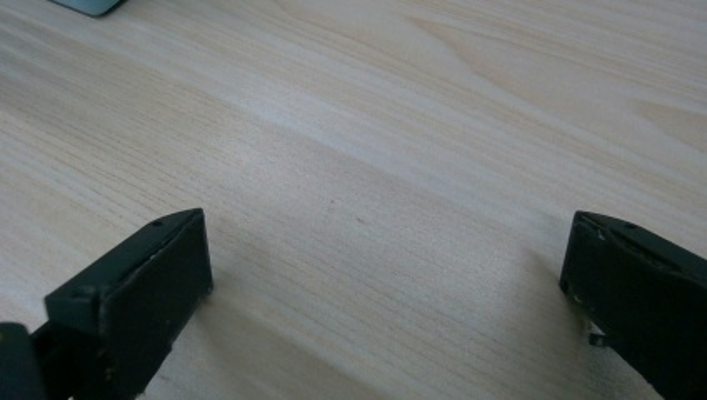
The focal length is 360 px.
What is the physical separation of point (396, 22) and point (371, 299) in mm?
138

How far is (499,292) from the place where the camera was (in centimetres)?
12.1

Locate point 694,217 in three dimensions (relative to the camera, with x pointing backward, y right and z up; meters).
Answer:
(-0.133, 0.126, -0.007)

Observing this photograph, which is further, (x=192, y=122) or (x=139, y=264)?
(x=192, y=122)

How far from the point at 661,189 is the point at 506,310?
0.082 meters

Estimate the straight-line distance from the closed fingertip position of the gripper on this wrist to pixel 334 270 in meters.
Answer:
0.027

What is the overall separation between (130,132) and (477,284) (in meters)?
0.151

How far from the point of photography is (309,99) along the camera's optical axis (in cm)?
15.9

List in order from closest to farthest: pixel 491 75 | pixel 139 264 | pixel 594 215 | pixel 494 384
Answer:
1. pixel 139 264
2. pixel 594 215
3. pixel 494 384
4. pixel 491 75

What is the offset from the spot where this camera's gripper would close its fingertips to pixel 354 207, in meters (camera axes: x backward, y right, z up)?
(-0.023, -0.008, 0.004)

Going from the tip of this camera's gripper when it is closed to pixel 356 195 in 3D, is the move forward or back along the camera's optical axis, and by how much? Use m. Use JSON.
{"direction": "forward", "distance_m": 0.025}

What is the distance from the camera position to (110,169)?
14.5 cm

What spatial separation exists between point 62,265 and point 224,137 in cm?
7.4

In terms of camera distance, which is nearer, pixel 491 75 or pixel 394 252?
pixel 394 252

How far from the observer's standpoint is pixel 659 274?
0.222 feet

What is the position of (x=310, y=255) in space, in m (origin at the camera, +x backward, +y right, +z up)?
(-0.128, -0.015, -0.020)

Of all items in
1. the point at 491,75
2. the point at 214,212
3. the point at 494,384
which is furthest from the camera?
the point at 491,75

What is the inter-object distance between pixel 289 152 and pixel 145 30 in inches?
4.23

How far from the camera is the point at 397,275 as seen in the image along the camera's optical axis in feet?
0.407

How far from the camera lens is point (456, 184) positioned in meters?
0.140

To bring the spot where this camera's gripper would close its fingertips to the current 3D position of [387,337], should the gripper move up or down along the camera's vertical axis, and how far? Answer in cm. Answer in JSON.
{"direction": "down", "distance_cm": 3.8}

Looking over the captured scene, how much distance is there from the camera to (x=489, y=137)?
15.0 centimetres

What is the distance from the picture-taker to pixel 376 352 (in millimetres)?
114

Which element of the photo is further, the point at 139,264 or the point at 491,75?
the point at 491,75

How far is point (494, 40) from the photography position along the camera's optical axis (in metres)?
0.175

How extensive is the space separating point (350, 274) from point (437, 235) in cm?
3.4

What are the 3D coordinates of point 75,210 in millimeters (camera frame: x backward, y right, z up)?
(-137, -105, -4)
